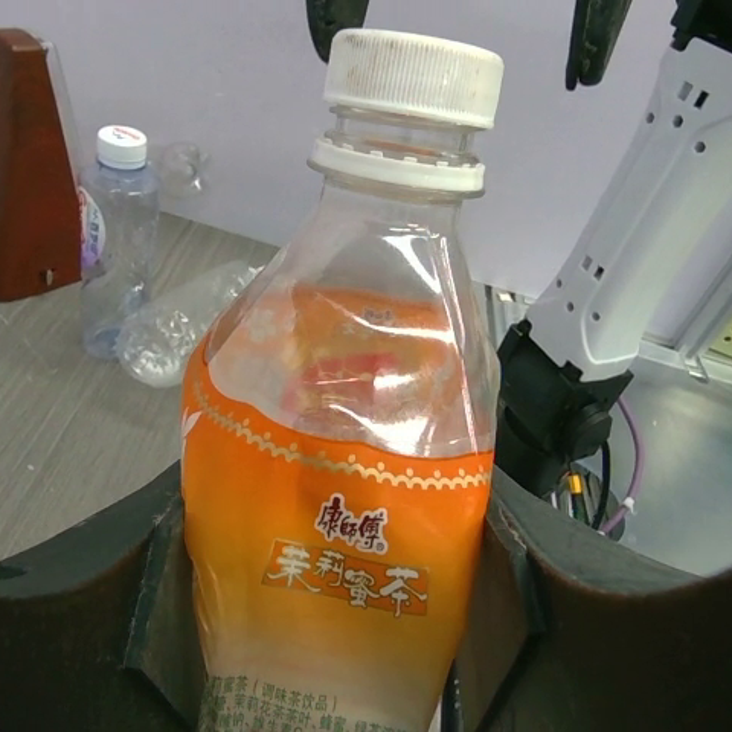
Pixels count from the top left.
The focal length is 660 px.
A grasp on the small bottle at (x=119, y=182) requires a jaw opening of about 5 centimetres.
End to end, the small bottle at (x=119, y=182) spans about 16 centimetres.
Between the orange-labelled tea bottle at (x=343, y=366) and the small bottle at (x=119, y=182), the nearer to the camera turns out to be the orange-labelled tea bottle.
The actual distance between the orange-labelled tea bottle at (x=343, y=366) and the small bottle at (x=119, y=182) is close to 40 centimetres.
